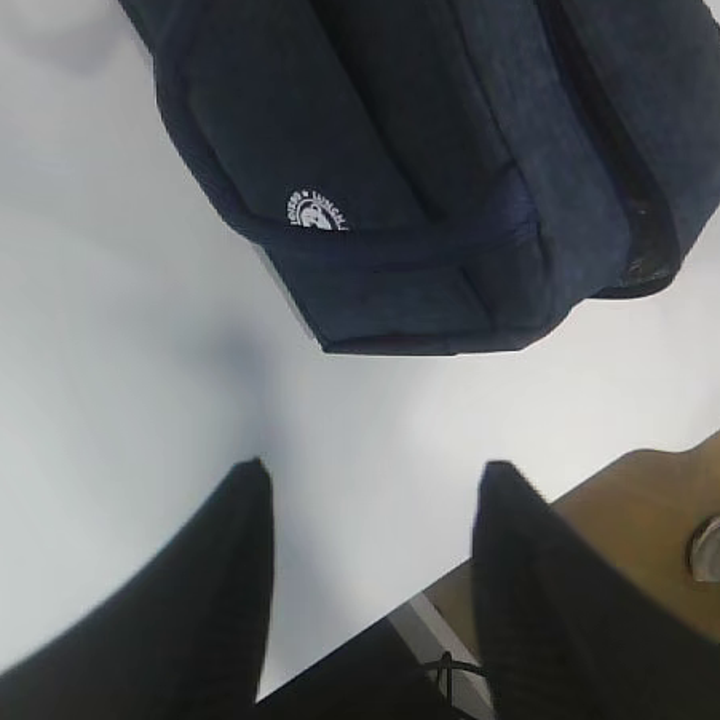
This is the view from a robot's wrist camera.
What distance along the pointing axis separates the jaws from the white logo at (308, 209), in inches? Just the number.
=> 7.5
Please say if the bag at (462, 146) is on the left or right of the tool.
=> right
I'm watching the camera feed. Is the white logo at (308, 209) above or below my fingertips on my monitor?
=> above
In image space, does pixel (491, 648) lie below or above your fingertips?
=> below
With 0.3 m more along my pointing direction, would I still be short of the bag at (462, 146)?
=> no
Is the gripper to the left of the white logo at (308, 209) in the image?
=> no
